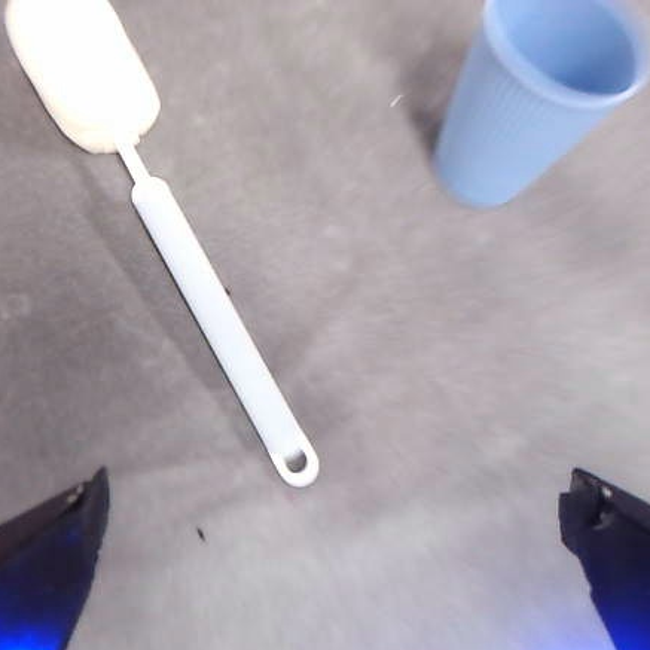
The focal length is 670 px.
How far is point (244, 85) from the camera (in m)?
0.398
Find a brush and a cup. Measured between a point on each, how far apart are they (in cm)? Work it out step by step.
Brush: at (211, 290), depth ≈ 32.2 cm
Cup: at (540, 97), depth ≈ 30.4 cm
Difference across the image ≈ 17.3 cm
Depth difference = 32.2 - 30.4 = 1.8 cm
Total distance = sqrt(difference across the image^2 + depth difference^2) = sqrt(17.3^2 + 1.8^2) = 17.4 cm
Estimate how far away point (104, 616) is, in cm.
8.1
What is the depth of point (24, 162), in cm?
35.2
